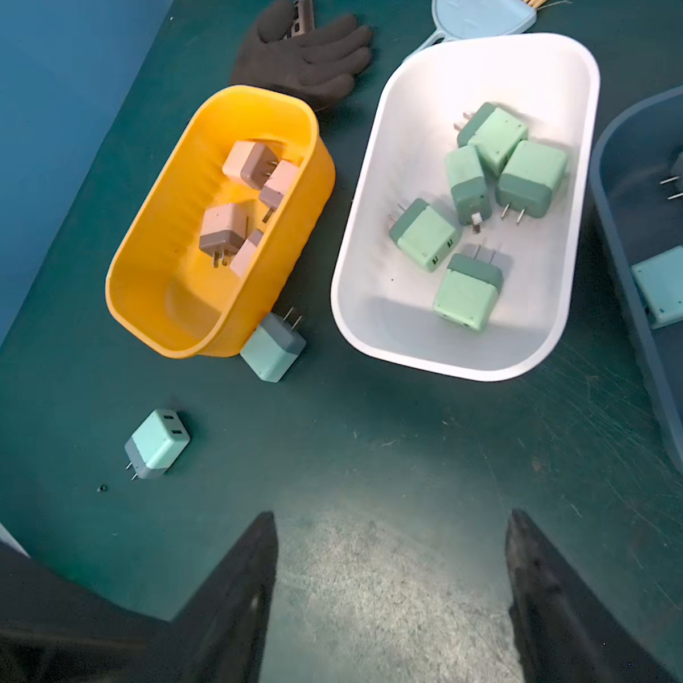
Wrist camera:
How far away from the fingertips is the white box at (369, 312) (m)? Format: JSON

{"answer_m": 0.237}

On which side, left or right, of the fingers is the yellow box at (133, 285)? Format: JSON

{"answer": "left"}

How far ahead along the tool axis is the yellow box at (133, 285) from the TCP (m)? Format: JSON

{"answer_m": 0.308}

